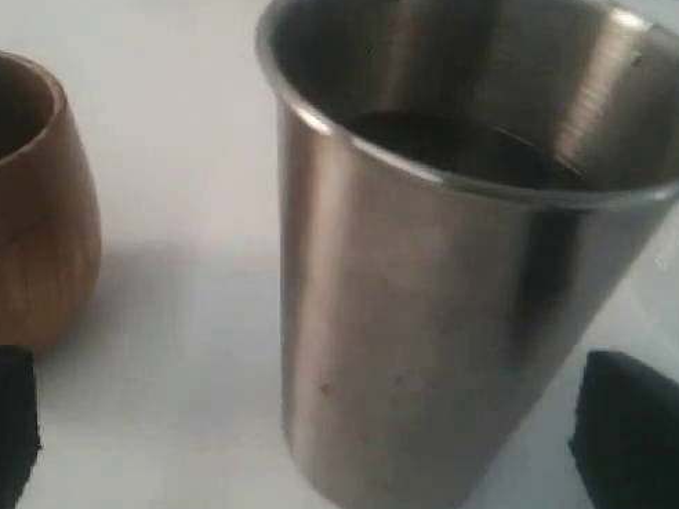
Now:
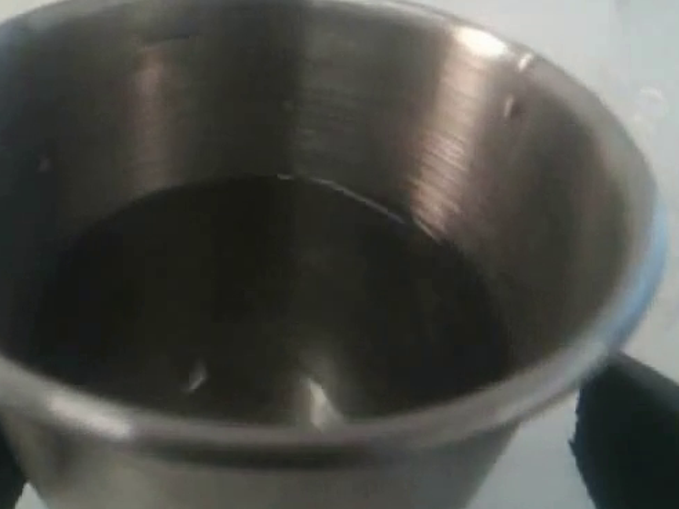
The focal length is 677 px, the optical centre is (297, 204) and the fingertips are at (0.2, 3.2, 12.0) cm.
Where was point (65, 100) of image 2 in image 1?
[348, 27]
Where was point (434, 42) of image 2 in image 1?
[592, 19]
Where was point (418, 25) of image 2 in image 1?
[584, 6]
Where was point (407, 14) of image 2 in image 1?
out of view
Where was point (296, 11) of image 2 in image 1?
out of view
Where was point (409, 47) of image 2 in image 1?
[574, 22]
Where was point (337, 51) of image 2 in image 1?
[522, 22]
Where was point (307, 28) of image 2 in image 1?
[504, 2]
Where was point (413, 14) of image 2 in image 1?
out of view
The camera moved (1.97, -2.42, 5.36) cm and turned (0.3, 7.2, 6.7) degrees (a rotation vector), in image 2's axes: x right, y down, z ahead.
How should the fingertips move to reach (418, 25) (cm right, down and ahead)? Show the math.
In image 1: (584, 6)
Lens distortion: too large to triangulate
Depth by eye ≈ 11.1 cm
Right of the camera = (x - centre x) · depth / focal length = (418 - 297) · 11.1 / 677 = 2.0 cm
Down from the camera = (y - centre y) · depth / focal length = (25 - 204) · 11.1 / 677 = -2.9 cm
From the fingertips = (right, down, depth) - fingertips = (2.0, -2.9, 11.1) - (0.2, 3.2, 12.0) = (1.8, -6.1, -0.9) cm
If I closed now, would that point be between the fingertips? no
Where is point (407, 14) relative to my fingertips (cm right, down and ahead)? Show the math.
In image 1: out of view, so can't triangulate
Depth by eye ≈ 11.1 cm
Right of the camera = (x - centre x) · depth / focal length = (407 - 297) · 11.1 / 677 = 1.8 cm
Down from the camera = (y - centre y) · depth / focal length = (14 - 204) · 11.1 / 677 = -3.1 cm
From the fingertips = (right, down, depth) - fingertips = (1.8, -3.1, 11.1) - (0.2, 3.2, 12.0) = (1.6, -6.3, -0.9) cm
If I closed now, would that point be between the fingertips? no
